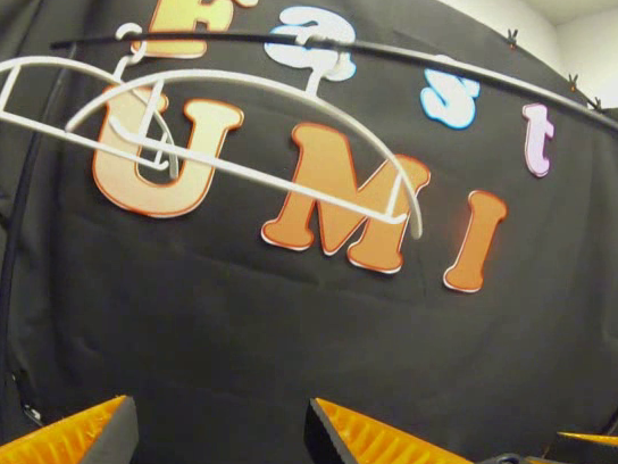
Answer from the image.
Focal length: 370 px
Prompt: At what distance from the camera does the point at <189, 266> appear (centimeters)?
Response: About 75.0cm.

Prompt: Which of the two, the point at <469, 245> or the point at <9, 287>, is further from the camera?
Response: The point at <469, 245>.

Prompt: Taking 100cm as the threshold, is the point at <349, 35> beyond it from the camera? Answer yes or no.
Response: No.

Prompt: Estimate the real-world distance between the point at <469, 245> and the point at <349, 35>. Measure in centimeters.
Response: About 64.7cm.

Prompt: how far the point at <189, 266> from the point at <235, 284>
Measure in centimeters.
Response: About 11.1cm.

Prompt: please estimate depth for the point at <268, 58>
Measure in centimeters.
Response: About 73.3cm.

